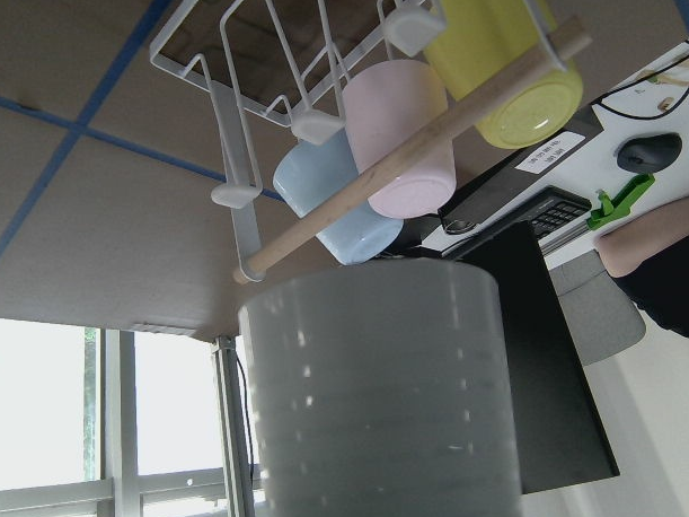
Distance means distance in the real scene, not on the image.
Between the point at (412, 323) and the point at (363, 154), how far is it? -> 0.246 m
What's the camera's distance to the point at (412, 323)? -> 0.104 m
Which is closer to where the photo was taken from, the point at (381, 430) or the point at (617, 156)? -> The point at (381, 430)
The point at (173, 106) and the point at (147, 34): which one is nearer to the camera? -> The point at (147, 34)
